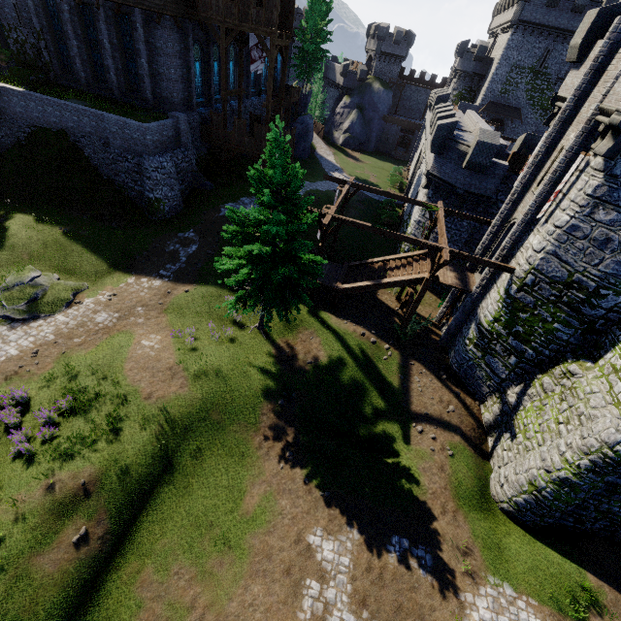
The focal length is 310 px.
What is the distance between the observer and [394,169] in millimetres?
50250

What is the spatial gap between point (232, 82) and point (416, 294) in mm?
28841

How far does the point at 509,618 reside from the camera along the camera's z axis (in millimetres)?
10680

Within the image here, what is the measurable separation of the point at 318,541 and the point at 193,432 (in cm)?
683

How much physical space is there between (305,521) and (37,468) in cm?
1019

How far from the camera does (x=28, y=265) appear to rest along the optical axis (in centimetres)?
1873

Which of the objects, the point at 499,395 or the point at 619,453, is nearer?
the point at 619,453

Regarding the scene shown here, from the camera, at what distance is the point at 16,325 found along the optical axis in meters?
17.1

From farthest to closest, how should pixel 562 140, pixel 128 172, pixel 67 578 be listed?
pixel 128 172 > pixel 562 140 > pixel 67 578

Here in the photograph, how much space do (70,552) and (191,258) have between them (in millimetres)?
16654

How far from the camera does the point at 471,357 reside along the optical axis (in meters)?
17.9

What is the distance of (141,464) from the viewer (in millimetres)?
12359

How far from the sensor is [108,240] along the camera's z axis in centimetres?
2239

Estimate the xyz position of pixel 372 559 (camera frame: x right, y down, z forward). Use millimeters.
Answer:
(2318, 9362, 11680)

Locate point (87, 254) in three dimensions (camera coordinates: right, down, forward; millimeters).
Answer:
(-15386, -3855, 21453)

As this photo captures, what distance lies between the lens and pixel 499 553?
12.3 meters

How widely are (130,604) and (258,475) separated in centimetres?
545

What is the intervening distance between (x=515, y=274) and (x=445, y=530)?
11827 millimetres

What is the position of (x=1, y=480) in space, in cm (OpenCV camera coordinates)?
(-1119, 617, 1124)

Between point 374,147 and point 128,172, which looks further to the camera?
point 374,147

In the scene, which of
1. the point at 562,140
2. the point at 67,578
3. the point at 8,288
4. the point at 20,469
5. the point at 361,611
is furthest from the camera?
the point at 8,288

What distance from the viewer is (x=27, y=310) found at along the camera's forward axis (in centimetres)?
1745

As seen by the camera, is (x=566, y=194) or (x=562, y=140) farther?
(x=562, y=140)
